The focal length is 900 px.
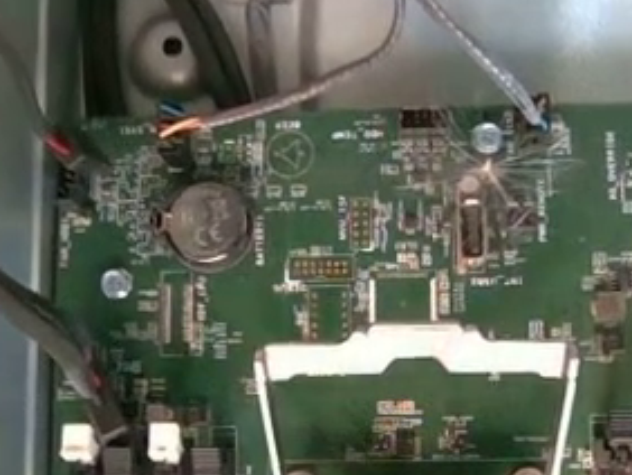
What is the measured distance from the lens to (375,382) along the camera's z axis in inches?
8.52

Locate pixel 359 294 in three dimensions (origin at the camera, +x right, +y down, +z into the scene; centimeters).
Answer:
(1.1, 1.4, 22.3)

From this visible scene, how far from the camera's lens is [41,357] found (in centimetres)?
22.3

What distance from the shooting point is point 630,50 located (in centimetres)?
24.5

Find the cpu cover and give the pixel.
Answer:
(417,350)

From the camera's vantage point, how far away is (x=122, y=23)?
0.263 m

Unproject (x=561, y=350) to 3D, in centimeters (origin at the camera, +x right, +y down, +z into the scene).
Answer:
(4.6, 2.1, 16.4)

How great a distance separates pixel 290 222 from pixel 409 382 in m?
0.050

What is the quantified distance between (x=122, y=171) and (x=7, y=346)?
0.054 meters

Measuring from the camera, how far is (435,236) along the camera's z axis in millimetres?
224

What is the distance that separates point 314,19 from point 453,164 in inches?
2.44

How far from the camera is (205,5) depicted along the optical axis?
26.0 centimetres

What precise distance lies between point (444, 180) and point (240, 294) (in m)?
0.059

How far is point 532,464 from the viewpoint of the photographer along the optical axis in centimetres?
20.9

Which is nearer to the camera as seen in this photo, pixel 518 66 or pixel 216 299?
pixel 216 299

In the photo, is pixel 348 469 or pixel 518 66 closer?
pixel 348 469

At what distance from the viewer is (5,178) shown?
8.38 inches

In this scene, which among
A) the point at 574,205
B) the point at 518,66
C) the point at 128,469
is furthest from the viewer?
the point at 518,66
